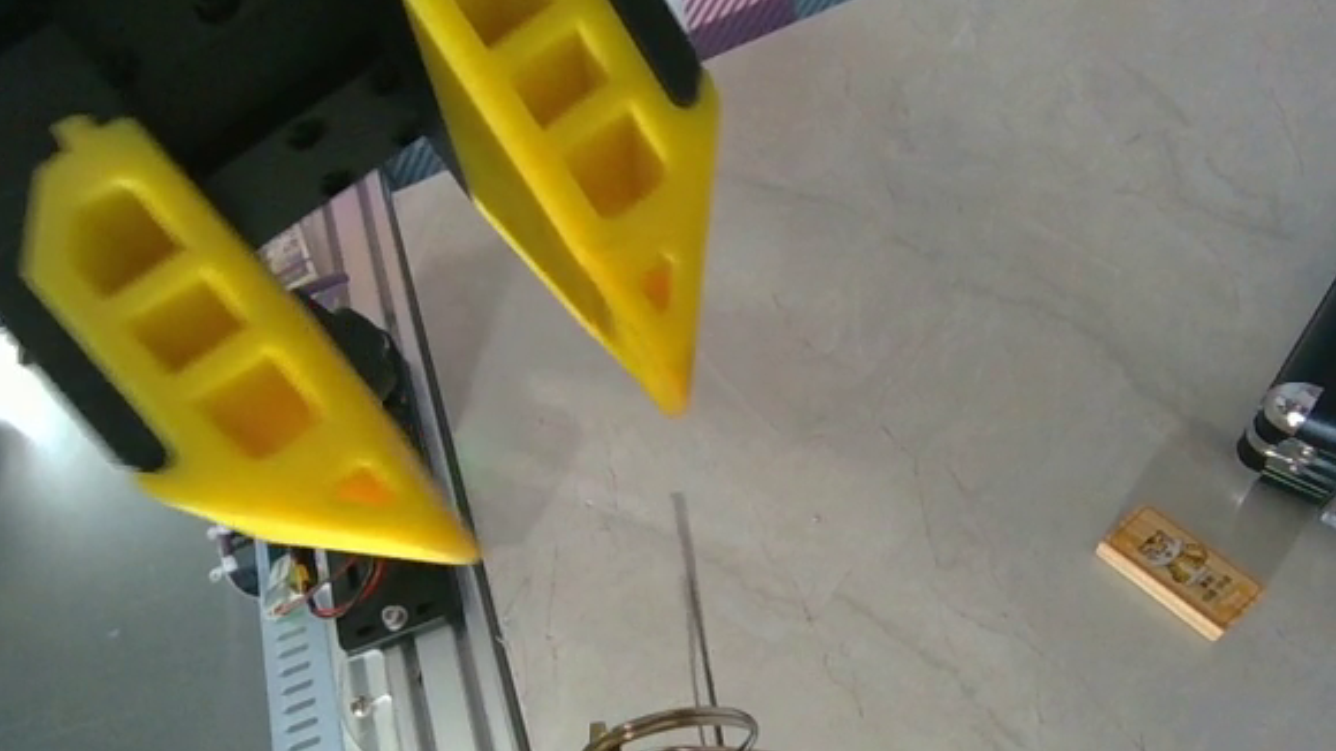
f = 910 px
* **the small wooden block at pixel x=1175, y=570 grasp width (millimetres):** 32
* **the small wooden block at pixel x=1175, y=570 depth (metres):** 0.397
